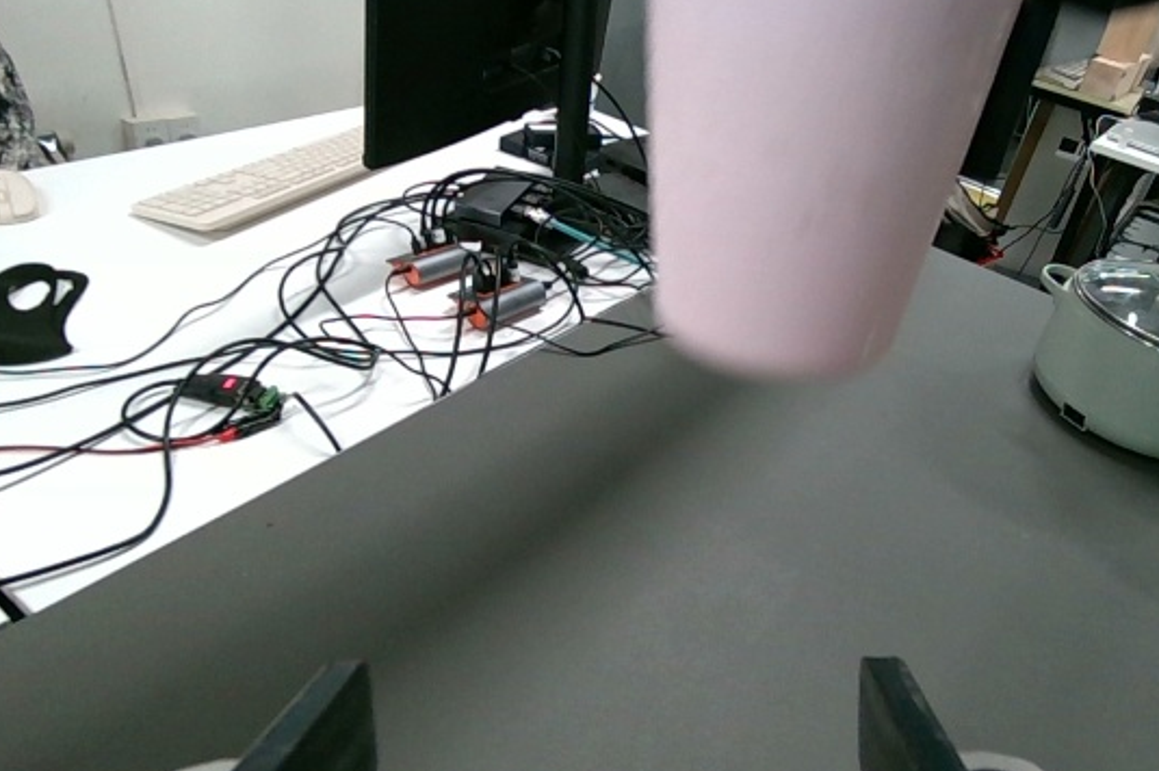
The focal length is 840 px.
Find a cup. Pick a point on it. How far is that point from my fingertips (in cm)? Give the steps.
Where the fingertips would meet: pixel (619, 714), depth ~ 16.4 cm
Cup: pixel (822, 74), depth ~ 19.8 cm
Ahead = object depth - fingertip depth = 19.8 - 16.4 = 3.4 cm
Right of the fingertips ~ 4.6 cm
Down from the fingertips ~ -13.8 cm
Distance = sqrt(ahead**2 + right**2 + down**2) = sqrt(3.4**2 + 4.6**2 + (-13.8)**2) = 14.9 cm
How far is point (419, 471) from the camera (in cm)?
72.1
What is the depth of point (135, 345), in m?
0.803
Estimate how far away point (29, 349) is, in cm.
76.8
